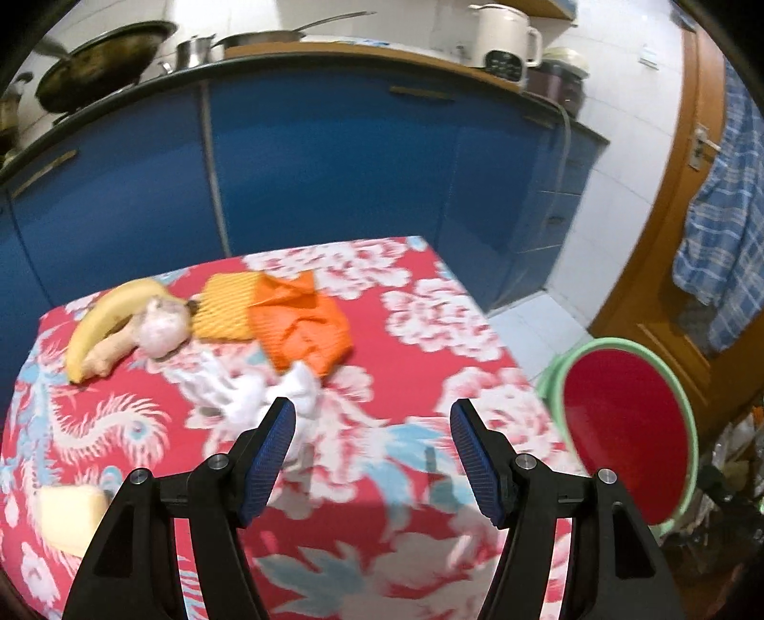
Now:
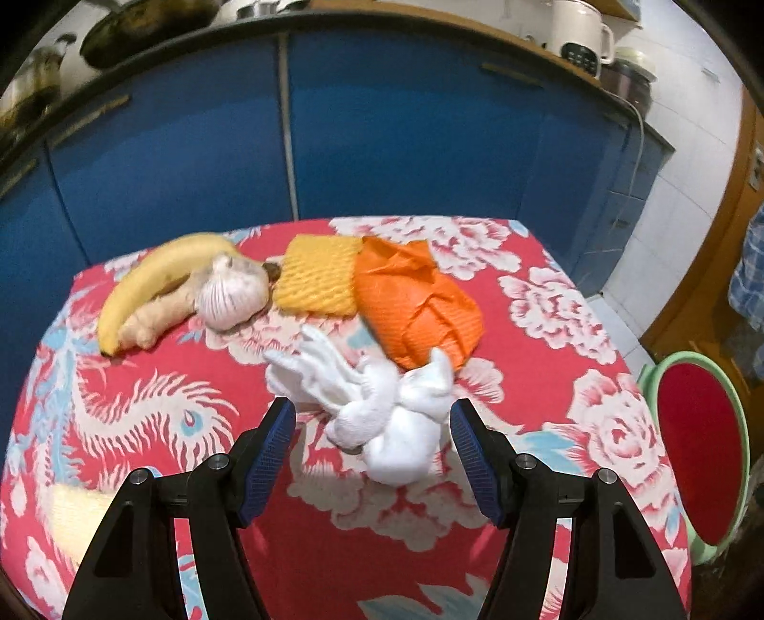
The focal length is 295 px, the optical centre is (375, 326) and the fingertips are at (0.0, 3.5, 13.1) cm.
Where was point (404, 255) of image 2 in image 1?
[286, 287]
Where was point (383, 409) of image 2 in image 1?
[252, 406]
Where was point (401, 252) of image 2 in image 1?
[283, 285]
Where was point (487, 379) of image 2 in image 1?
[356, 382]
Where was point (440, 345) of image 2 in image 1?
[303, 358]
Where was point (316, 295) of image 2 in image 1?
[222, 326]
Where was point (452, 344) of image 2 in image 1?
[316, 356]
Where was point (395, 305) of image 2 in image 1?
[271, 330]
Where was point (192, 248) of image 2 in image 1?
[133, 292]
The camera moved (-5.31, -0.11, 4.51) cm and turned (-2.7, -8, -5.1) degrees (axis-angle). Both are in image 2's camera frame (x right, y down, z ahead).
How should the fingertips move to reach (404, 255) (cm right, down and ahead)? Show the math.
Same point in image 1: (286, 287)
Lens distortion: small
Without the rotation = (286, 287) rotated by (2.7, 8, 5.1) degrees = (333, 268)
Disparity in x = 333 − 404 = -71 px
Pixels from centre = 333 − 375 = -42 px
Depth = (focal length × move right − pixels from centre × move ahead) ÷ disparity = (295 × (-5.31) − (-42) × 4.51) ÷ (-71) = (-1566.45 − (-189.42)) ÷ (-71) = -1377.03 ÷ (-71) = 19.4 cm
Right of the camera ≈ 2.0 cm
Down from the camera ≈ -4.8 cm
From the fingertips = (right, down, depth) − fingertips = (2.0, -4.8, 19.4) − (0.0, 3.5, 13.1) = (2.0, -8.3, 6.3) cm
Between the fingers? no
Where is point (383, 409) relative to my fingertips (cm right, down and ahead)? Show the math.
Same point in image 1: (252, 406)
Lens distortion: too large to triangulate
Depth ≈ 11.4 cm
Right of the camera = (x − centre x) × depth ÷ focal length = (383 − 375) × 11.4 ÷ 295 = 0.3 cm
Down from the camera = (y − centre y) × depth ÷ focal length = (409 − 326) × 11.4 ÷ 295 = 3.2 cm
From the fingertips = (right, down, depth) − fingertips = (0.3, 3.2, 11.4) − (0.0, 3.5, 13.1) = (0.3, -0.3, -1.7) cm
Between the fingers? yes
